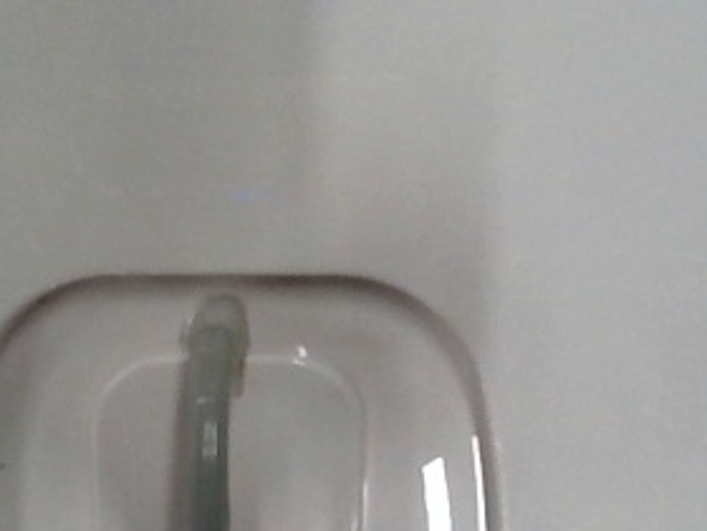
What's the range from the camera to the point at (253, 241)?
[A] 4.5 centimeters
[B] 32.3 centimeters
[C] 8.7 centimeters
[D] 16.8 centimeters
[D] 16.8 centimeters
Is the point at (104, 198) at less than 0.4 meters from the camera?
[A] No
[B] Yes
[B] Yes
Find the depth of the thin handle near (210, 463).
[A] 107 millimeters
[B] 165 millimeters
[B] 165 millimeters
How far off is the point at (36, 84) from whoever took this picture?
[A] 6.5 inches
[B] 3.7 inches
[A] 6.5 inches
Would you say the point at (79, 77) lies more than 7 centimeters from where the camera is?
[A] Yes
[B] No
[A] Yes
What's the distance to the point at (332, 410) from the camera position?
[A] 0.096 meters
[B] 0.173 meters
[B] 0.173 meters
